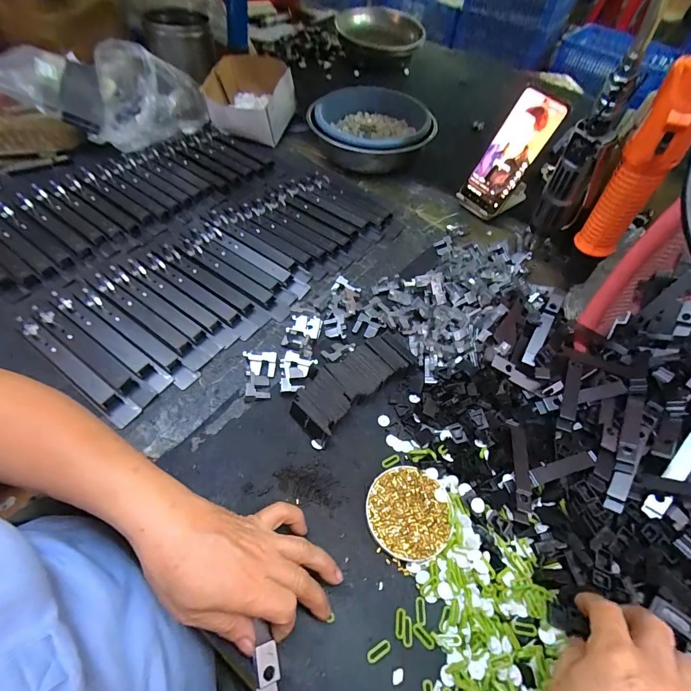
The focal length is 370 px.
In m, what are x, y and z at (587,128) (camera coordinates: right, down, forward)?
(0.227, -0.204, 0.346)

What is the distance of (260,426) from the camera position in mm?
371

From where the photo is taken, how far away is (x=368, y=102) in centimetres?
68.1

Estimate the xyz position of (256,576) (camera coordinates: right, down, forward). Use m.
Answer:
(-0.058, 0.150, 0.240)

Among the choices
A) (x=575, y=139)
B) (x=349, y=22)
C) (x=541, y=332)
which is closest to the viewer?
(x=575, y=139)

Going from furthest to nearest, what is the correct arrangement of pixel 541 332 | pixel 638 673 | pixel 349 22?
pixel 349 22 → pixel 541 332 → pixel 638 673

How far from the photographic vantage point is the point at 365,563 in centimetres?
30.9

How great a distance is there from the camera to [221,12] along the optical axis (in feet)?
2.90

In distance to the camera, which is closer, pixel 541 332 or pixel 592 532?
pixel 592 532

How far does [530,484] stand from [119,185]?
67.2cm

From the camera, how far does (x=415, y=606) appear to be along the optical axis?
0.29 meters

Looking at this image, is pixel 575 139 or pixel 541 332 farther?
pixel 541 332

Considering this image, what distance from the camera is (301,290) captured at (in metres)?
0.48

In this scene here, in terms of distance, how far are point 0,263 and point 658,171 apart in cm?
72.4

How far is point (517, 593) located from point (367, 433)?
0.582ft

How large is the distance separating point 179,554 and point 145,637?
0.12 metres

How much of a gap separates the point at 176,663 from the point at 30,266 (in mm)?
462

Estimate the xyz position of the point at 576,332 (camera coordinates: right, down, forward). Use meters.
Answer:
(0.273, -0.015, 0.437)

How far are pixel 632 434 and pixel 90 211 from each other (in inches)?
28.59

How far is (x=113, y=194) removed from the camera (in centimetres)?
55.2

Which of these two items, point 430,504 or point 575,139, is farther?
point 575,139

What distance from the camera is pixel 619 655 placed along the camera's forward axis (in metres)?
0.21

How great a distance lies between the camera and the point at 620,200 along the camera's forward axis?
37.4 centimetres
